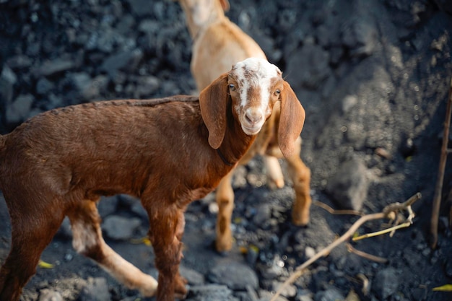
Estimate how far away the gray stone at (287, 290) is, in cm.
450.4
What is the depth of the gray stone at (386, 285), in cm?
436.3
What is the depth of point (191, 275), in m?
4.527
